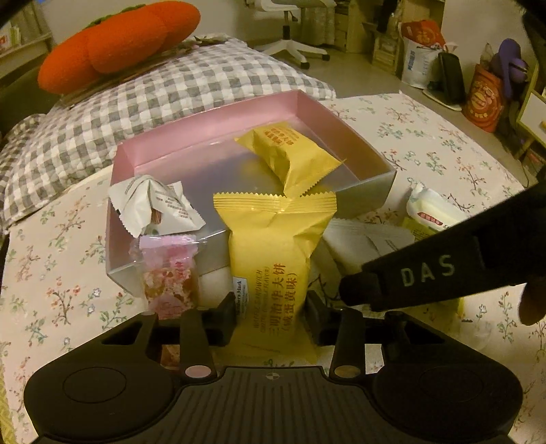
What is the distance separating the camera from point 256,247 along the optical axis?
132 millimetres

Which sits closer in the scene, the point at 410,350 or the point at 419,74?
the point at 410,350

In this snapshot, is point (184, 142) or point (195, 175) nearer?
point (195, 175)

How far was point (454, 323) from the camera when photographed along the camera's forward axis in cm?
16.1

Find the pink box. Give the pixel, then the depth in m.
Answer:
(212, 130), 0.308 m

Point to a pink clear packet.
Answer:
(169, 277)

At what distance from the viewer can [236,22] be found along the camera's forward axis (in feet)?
4.985

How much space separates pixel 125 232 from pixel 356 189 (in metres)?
0.205

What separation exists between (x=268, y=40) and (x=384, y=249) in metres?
2.281

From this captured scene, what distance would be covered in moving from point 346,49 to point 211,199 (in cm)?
219.1

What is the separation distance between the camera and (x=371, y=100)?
0.386m

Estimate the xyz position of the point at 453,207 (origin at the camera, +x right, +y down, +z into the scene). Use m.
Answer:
(0.184, -0.029, 0.214)

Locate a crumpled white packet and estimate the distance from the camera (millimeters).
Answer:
[154,202], 197 millimeters

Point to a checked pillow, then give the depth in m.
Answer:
(154,89), 0.297 m

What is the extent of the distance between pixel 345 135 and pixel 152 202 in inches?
7.92

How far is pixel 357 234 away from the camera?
0.522 ft

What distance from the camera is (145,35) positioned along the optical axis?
0.276m

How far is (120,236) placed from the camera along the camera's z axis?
0.635ft

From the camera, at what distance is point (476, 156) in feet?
0.981

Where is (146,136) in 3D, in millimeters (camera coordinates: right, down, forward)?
(-158, -124, 272)

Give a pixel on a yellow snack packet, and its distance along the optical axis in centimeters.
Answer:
(273,266), 13.1 centimeters

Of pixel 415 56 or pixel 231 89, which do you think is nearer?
pixel 231 89
